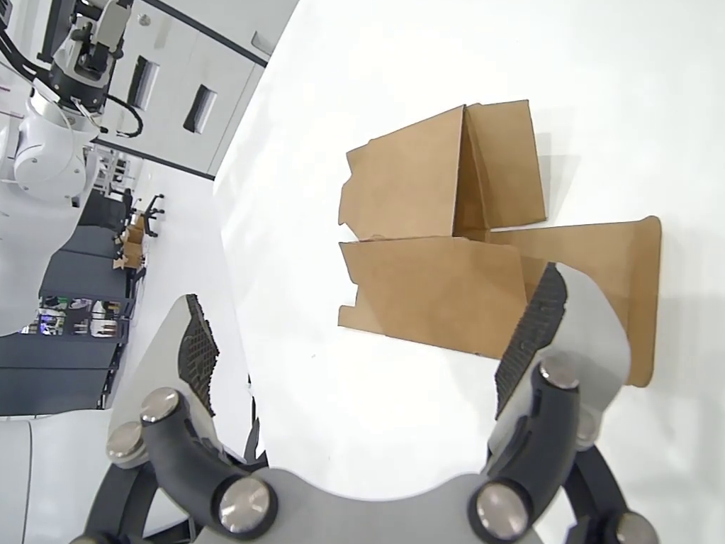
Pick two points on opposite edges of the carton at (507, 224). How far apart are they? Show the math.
Real span ≈ 14.0 cm
Edge pixels: (482, 355), (529, 109)
Apparent span = √((529 − 482)² + (355 − 109)²) = 250 px
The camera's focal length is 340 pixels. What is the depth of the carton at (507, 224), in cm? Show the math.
Distance = focal length × real span ÷ apparent span = 340 × 14.0 ÷ 250 = 19.0 cm
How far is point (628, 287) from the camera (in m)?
0.157
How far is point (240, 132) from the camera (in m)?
0.607
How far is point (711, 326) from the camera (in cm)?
13.3
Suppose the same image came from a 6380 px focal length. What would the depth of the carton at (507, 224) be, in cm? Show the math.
Distance = focal length × real span ÷ apparent span = 6380 × 14.0 ÷ 250 = 357.3 cm
